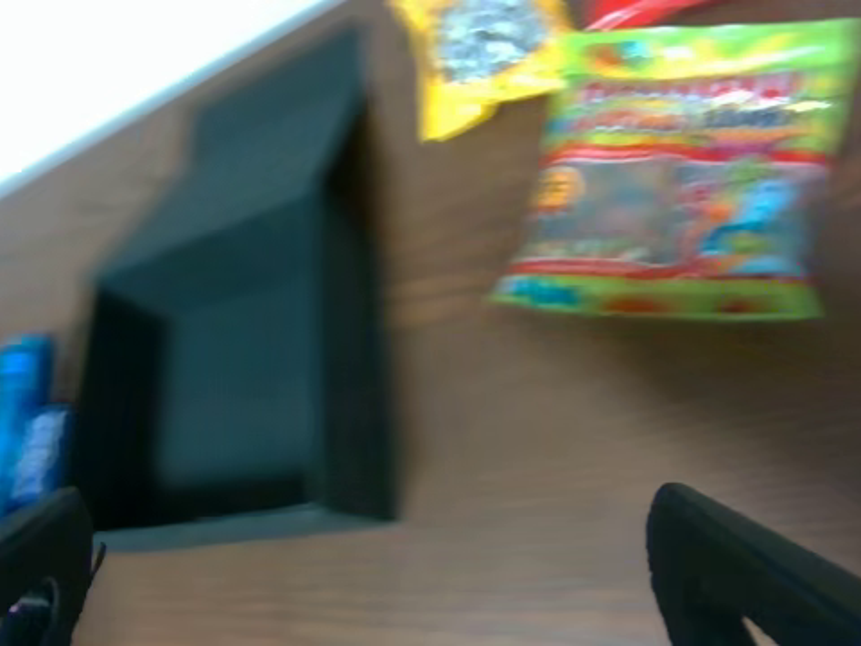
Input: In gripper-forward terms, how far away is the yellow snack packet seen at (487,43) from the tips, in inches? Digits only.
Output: 14.0
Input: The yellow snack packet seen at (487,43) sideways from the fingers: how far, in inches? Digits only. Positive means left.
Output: -3.2
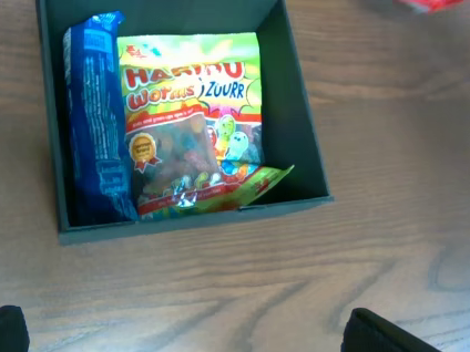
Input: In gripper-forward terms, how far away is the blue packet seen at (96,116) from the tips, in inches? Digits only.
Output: 7.8
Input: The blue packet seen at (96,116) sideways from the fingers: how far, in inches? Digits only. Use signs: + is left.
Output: 2.5
